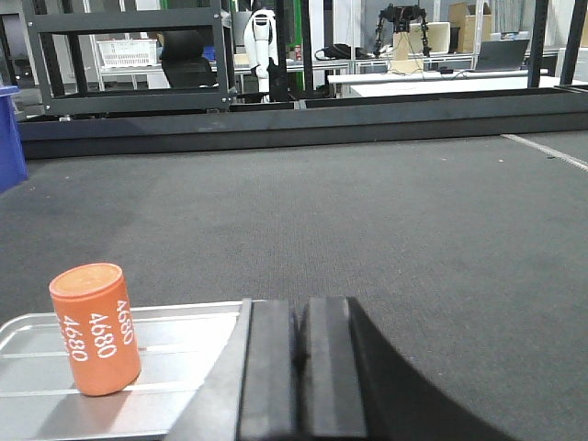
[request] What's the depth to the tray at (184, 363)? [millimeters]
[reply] 342 millimeters
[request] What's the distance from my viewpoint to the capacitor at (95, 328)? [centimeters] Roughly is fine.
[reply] 30 centimeters
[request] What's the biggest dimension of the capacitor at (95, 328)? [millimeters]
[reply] 90 millimeters
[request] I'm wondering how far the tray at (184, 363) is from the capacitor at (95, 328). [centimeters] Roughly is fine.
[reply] 8 centimeters
